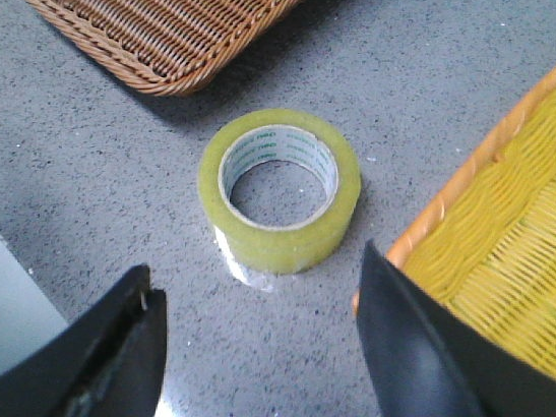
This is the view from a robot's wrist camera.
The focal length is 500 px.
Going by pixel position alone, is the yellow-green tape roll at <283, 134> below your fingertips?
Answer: No
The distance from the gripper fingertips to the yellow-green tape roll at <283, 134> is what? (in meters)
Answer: 0.255
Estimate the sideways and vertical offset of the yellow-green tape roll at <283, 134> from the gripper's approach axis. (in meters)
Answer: 0.020 to the right, 0.039 down
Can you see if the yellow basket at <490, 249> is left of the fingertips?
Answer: No
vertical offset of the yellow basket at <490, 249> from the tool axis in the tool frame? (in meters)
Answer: 0.103 down
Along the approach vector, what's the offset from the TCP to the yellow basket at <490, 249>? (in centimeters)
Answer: 20.0
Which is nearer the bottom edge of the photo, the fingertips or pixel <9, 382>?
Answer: Pixel <9, 382>
